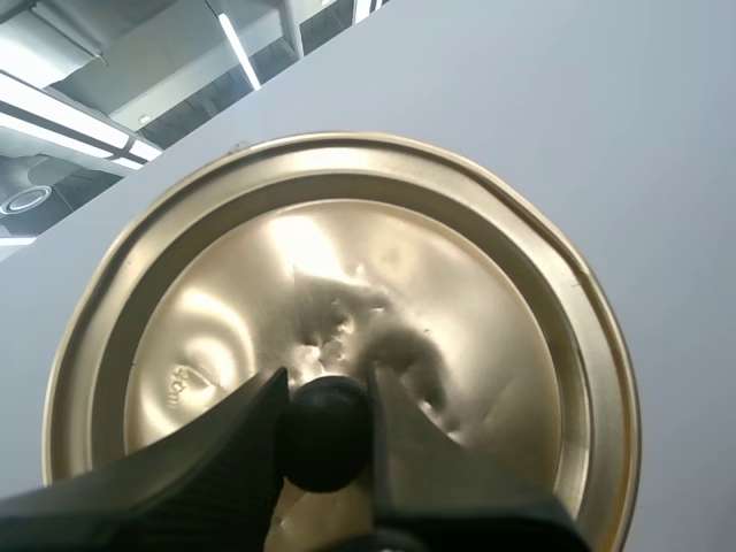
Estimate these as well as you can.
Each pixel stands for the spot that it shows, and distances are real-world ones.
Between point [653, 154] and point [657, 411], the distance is 0.219 meters.
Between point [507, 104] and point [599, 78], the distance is 0.085 meters.
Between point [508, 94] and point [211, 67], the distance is 1.412 meters.
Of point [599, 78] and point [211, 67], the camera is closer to point [599, 78].
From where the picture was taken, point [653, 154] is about 0.374 meters away.
